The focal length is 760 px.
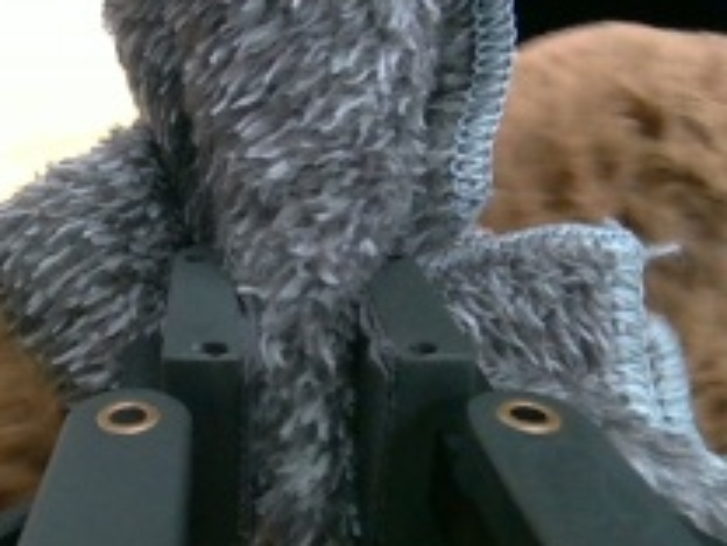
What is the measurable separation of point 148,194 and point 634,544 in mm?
89

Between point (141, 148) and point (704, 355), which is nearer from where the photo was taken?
point (141, 148)

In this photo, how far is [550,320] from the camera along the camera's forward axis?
0.390ft

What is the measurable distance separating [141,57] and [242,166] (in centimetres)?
2.8

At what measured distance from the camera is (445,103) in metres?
0.130

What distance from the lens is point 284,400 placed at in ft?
0.314

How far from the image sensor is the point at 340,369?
99mm

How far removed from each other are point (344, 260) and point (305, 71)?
0.086 feet

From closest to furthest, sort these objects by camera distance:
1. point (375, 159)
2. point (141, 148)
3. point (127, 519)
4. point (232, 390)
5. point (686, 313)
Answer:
point (127, 519) → point (232, 390) → point (375, 159) → point (141, 148) → point (686, 313)

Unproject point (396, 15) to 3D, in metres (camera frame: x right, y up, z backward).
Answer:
(0.004, 0.035, -0.108)

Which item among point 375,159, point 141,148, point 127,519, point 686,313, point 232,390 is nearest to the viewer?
point 127,519

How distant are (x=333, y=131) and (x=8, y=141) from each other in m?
0.253

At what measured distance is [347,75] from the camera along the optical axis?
0.345 feet

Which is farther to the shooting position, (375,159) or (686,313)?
(686,313)

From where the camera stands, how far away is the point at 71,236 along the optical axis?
0.375 feet

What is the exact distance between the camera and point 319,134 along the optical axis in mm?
104

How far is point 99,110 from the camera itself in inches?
13.61

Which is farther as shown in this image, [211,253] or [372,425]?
[211,253]

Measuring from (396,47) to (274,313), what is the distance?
0.041 metres

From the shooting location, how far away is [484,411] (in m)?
0.081

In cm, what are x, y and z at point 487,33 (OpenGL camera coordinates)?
(1.9, 3.8, -12.9)

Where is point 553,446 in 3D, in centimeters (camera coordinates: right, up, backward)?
(1.8, -1.7, -7.6)

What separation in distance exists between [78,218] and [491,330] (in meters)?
0.067
